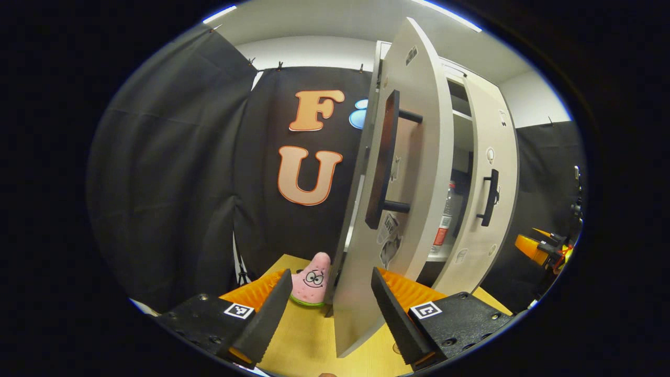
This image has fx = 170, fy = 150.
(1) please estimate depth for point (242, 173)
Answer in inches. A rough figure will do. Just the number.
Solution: 31
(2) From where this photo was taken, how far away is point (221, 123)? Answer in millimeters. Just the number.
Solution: 633
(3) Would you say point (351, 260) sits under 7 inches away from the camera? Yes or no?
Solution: No.
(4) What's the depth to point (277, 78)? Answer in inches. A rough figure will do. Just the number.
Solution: 32
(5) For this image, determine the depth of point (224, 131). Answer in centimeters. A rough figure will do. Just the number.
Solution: 67
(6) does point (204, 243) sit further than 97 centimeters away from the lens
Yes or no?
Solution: No.
